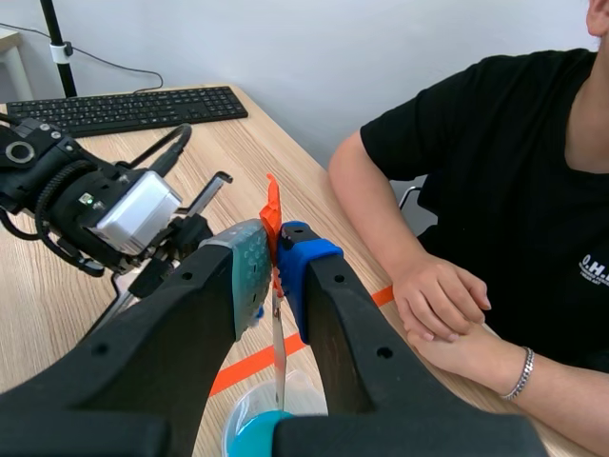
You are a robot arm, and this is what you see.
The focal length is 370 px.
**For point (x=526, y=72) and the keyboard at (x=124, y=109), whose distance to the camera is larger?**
The keyboard at (x=124, y=109)

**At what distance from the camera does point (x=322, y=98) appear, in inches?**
34.8 inches

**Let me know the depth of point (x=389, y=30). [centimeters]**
76.4 centimeters

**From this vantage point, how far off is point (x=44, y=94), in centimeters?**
98.7 centimeters

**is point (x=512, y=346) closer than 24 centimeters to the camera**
No

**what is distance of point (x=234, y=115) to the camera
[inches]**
30.6 inches

